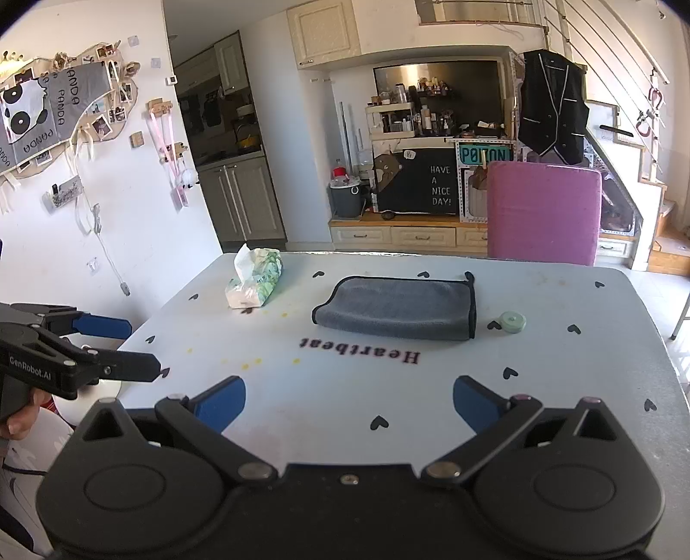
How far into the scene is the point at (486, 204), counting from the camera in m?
2.0
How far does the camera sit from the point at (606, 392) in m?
0.4
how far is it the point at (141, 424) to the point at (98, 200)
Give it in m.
1.3
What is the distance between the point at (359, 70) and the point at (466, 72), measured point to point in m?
0.9
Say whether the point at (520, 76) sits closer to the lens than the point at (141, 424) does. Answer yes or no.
No
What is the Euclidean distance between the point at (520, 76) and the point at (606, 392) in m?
1.9
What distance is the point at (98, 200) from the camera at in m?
0.9
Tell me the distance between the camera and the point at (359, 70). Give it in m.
2.1
